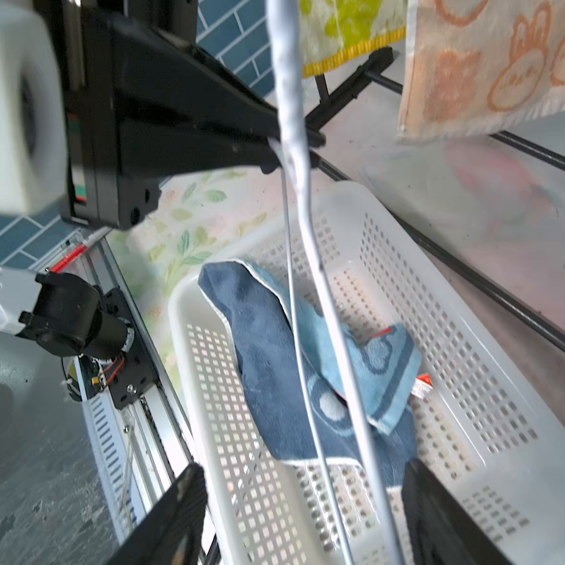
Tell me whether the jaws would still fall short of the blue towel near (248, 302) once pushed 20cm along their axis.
Yes.

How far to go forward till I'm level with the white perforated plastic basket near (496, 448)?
Approx. 13.9cm.

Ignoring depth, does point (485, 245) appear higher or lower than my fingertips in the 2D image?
Higher.

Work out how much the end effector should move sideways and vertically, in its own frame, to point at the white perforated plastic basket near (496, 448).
18.2cm to the right / 16.0cm down.

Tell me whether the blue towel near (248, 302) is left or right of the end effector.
Left.

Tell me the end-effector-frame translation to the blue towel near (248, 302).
5.4cm to the left / 7.8cm down / 24.6cm forward.

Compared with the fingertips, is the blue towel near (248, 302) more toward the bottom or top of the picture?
Top.

